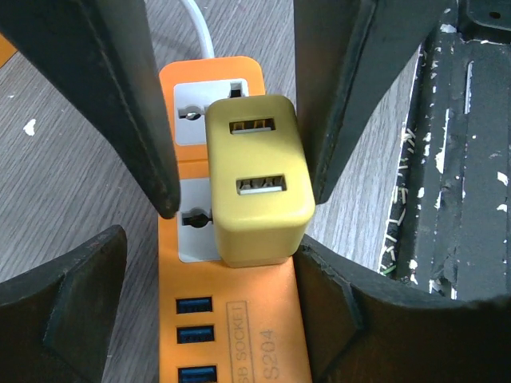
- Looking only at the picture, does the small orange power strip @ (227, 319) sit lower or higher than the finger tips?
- lower
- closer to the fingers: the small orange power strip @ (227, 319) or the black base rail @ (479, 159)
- the small orange power strip
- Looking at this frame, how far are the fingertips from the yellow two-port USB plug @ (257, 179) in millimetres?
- 66 millimetres
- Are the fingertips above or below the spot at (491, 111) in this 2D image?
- below
